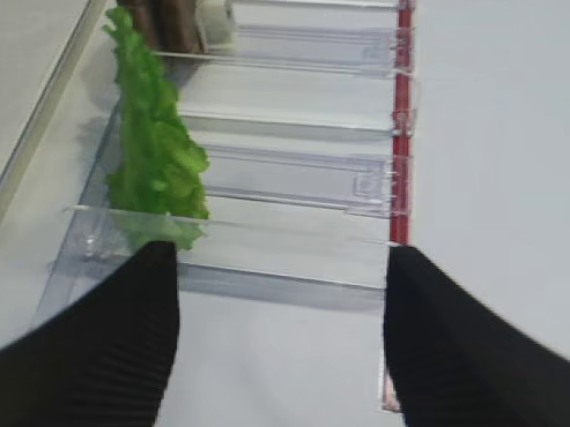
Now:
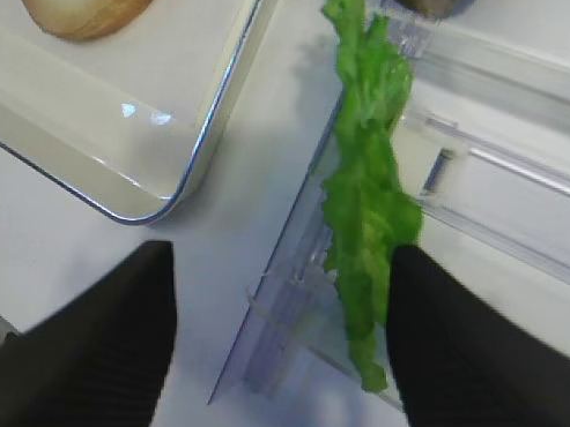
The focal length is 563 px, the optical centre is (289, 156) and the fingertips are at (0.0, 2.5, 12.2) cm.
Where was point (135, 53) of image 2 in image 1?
out of view
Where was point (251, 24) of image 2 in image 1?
[44, 101]
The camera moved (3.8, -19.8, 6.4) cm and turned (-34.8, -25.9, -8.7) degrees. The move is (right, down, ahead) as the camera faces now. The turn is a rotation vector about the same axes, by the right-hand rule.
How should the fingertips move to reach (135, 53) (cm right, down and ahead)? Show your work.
Match in image 1: out of view, so can't triangulate
Depth by eye ≈ 27.9 cm
Right of the camera = (x - centre x) × depth / focal length = (135 - 289) × 27.9 / 563 = -7.6 cm
Down from the camera = (y - centre y) × depth / focal length = (53 - 156) × 27.9 / 563 = -5.1 cm
From the fingertips = (right, down, depth) - fingertips = (-7.6, -5.1, 27.9) - (0.0, 2.5, 12.2) = (-7.6, -7.6, 15.7) cm
Between the fingers? no
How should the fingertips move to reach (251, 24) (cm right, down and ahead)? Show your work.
Match in image 1: (44, 101)
Lens distortion: small
Without the rotation = (44, 101) rotated by (34.8, 25.9, 8.7) degrees = (333, -328)
Parallax in y = -328 - 24 = -352 px
Pixels from centre = -328 - 156 = -484 px
Depth = (focal length × move down - pixels from centre × move ahead) / parallax = (563 × (-19.8) - (-484) × 6.4) / (-352) = (-11147.4 - (-3097.6)) / (-352) = -8049.8 / (-352) = 22.9 cm
Right of the camera = (x - centre x) × depth / focal length = (251 - 289) × 22.9 / 563 = -1.5 cm
Down from the camera = (y - centre y) × depth / focal length = (24 - 156) × 22.9 / 563 = -5.4 cm
From the fingertips = (right, down, depth) - fingertips = (-1.5, -5.4, 22.9) - (0.0, 2.5, 12.2) = (-1.5, -7.9, 10.7) cm
Between the fingers? no
